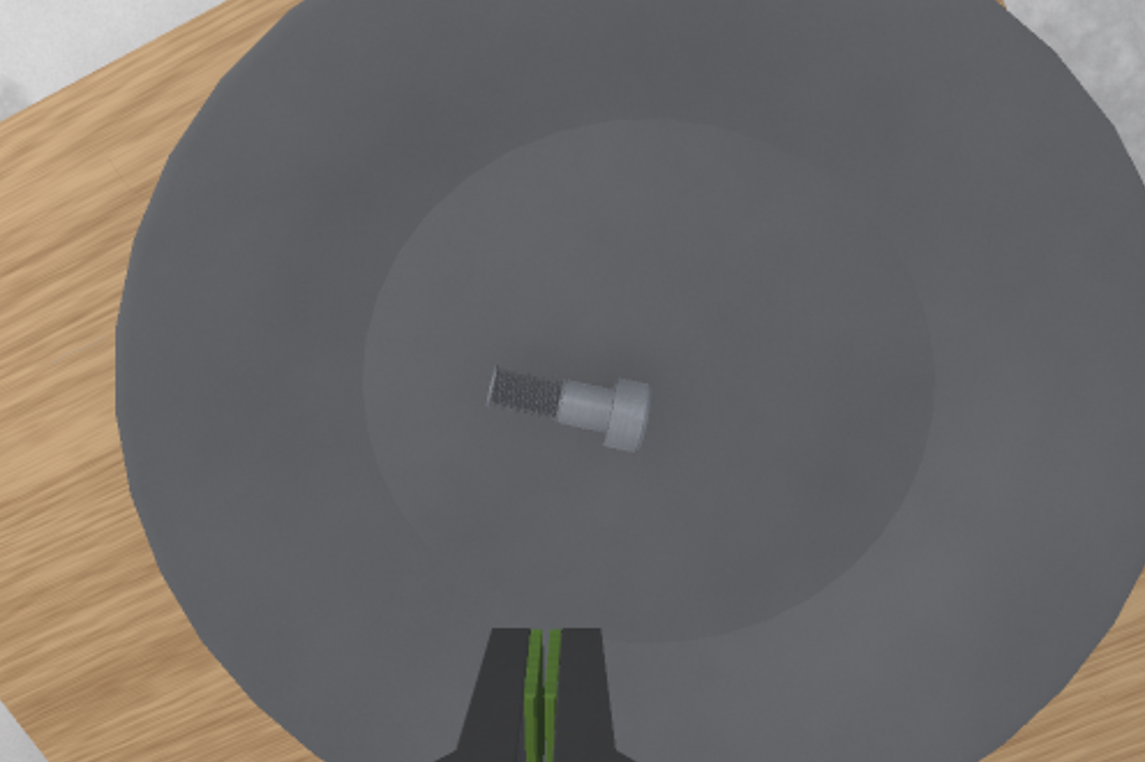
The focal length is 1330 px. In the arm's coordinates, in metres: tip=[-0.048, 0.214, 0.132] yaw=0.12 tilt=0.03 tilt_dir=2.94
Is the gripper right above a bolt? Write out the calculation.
Bolt: at (580, 405)
Going straight down, the gripper lands at: (591, 326)
Error right in the image ≈ -0.002 m
Error up in the image ≈ -0.014 m
Image right, in the arm's axes = (cos(yaw), sin(yaw)) = (cos(0.12), sin(0.12)) = (0.993, 0.120)
Image up, in the arm's axes = (-sin(yaw), cos(yaw)) = (-0.120, 0.993)
Move = error right · image right + error up · image up = -0.002 · (0.993, 0.120) + (-0.014) · (-0.120, 0.993) = (0.000, -0.014) m
New position = tip + move = (-0.048, 0.214) + (0.000, -0.014) = (-0.048, 0.200) m
Length of the move = √(0.000² + (-0.014)²) = 0.014 m
Lined up (within 0.02 m)? 0.014 < 0.02, so yes
